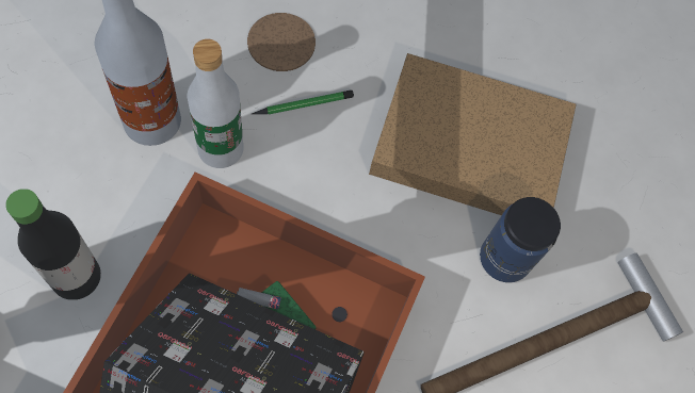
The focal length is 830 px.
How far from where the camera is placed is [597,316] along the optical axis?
1005 mm

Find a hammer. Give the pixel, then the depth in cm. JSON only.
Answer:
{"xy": [565, 333], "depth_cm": 99.3}

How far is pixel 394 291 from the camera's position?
3.344 ft

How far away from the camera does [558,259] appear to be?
1.06m

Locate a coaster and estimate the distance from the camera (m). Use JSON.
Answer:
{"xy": [281, 42], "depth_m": 1.148}

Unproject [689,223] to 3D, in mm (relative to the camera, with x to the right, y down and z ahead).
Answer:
(451, 35, 1092)

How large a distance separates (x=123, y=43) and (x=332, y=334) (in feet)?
1.36

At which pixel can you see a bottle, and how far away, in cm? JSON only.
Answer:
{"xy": [53, 246], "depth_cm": 84.9}

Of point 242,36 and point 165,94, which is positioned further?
point 242,36

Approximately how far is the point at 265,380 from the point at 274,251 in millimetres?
229

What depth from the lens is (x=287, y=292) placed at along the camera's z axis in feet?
3.20

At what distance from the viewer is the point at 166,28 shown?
1.15 metres

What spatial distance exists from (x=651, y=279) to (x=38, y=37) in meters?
0.87

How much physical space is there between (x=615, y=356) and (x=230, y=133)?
0.54 meters

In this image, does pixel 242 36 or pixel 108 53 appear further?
pixel 242 36

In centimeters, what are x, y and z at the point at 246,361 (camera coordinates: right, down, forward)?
(-10.3, 16.9, 84.7)

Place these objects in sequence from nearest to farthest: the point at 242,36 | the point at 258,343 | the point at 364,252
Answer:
the point at 258,343 → the point at 364,252 → the point at 242,36

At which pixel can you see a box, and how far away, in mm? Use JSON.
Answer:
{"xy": [227, 370], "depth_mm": 830}

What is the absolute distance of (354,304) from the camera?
3.315ft

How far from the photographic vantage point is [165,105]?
1007 mm

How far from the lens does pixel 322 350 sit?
89.0 cm
